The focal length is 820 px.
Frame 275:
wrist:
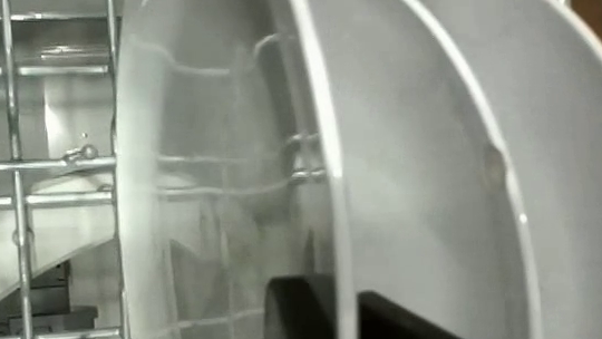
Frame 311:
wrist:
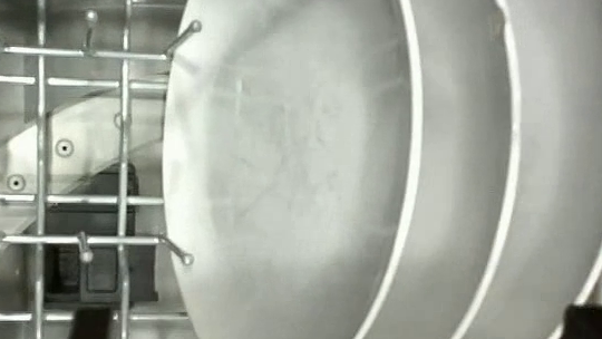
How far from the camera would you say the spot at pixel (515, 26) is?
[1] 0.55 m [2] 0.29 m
2
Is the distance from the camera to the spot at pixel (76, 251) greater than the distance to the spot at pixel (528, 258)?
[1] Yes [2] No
1
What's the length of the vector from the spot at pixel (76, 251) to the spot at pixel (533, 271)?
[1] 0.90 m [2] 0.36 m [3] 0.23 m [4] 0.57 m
3
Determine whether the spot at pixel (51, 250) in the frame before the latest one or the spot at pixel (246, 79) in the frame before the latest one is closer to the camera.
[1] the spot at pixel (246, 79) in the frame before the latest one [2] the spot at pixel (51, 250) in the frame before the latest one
1
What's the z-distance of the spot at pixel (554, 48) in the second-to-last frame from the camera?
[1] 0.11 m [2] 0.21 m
2
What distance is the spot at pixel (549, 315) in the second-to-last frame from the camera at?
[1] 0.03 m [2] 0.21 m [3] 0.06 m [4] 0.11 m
2
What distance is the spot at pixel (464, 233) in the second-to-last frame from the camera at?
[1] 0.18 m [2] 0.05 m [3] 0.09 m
1
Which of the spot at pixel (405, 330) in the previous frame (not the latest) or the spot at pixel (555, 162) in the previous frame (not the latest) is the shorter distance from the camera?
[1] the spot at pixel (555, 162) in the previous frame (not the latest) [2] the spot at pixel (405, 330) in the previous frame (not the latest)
2
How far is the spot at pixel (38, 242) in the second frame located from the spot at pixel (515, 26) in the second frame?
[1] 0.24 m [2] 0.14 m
1
